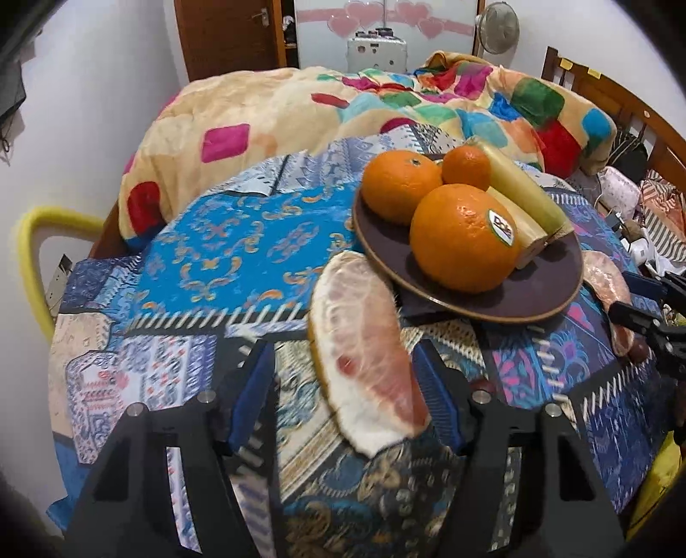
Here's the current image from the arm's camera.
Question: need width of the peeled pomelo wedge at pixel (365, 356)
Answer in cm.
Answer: 4.6 cm

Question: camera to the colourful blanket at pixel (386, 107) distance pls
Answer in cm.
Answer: 36.9 cm

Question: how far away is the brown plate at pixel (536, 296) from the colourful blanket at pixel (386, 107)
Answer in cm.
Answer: 37.6 cm

